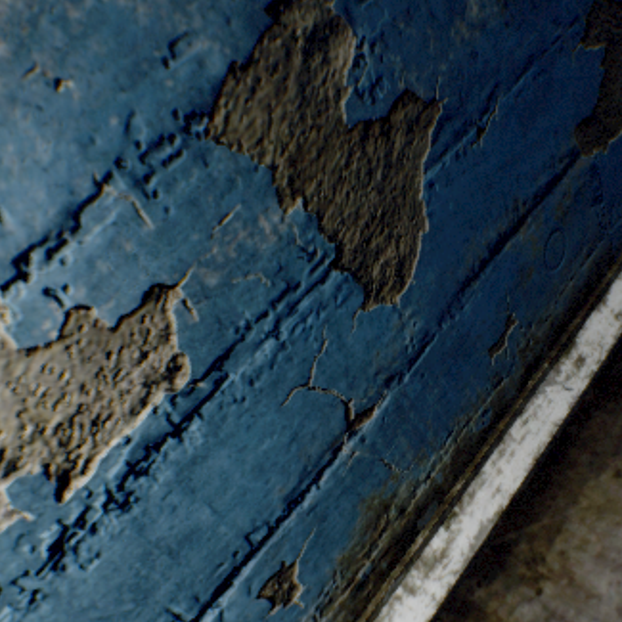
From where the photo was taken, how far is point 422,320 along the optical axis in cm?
137

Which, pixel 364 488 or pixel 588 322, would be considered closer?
pixel 364 488

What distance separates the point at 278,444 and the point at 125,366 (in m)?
0.34

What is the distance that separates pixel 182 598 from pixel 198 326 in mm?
500

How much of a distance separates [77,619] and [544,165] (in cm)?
141

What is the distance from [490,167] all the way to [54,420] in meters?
1.03

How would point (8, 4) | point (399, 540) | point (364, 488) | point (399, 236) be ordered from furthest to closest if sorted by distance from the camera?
point (399, 540), point (364, 488), point (399, 236), point (8, 4)

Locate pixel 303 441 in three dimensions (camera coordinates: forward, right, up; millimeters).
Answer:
(1218, -9, -263)

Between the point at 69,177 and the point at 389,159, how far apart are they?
0.58 meters

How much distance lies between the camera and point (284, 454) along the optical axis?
119 centimetres

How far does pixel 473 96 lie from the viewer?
1.34 m

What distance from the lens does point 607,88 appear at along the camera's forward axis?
1673 millimetres

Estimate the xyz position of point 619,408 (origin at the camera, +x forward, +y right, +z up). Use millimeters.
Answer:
(1701, 935, -292)

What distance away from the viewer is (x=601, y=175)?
5.75 feet

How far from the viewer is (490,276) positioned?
59.2 inches

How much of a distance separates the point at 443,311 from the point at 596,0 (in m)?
0.88

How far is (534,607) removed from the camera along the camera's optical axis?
55.0 inches

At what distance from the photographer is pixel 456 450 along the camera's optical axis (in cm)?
156

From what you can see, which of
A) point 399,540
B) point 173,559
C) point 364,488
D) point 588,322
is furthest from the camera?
point 588,322

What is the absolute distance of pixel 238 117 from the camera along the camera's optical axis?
1.02 meters

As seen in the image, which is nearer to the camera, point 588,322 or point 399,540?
point 399,540

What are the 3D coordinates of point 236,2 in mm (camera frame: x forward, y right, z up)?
(988, -91, 429)

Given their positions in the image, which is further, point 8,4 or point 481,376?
point 481,376
